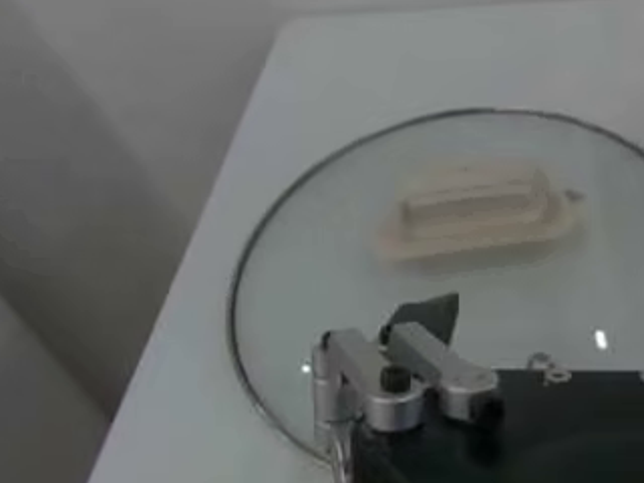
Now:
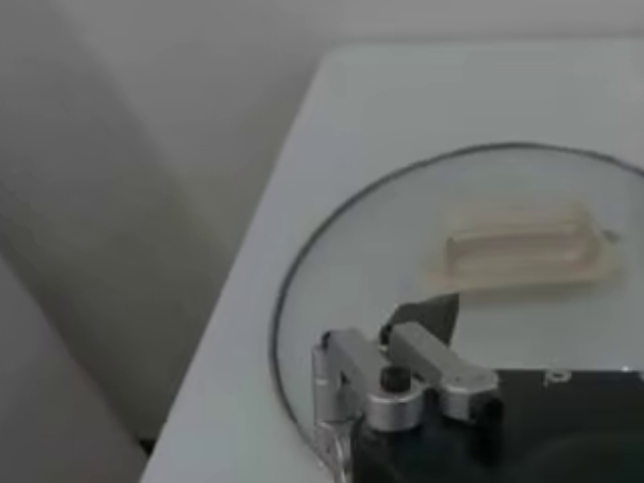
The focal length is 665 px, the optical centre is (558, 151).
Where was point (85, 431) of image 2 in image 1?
[60, 421]
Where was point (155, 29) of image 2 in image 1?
[101, 8]
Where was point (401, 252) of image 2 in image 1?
[360, 221]
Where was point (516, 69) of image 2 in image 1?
[475, 34]
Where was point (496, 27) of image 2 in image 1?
out of view
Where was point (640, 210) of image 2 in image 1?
[602, 168]
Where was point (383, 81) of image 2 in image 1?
[340, 52]
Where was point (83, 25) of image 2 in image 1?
[24, 6]
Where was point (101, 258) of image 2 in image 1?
[65, 247]
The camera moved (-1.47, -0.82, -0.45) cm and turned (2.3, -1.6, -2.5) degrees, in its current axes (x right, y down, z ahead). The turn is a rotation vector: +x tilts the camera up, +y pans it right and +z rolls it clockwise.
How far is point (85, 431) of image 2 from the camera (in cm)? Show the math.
In image 1: (60, 421)
Lens distortion: too large to triangulate
Depth ≈ 72.2 cm
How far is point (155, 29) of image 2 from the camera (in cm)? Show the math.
In image 1: (101, 8)
Lens distortion: too large to triangulate
Depth ≈ 60.6 cm
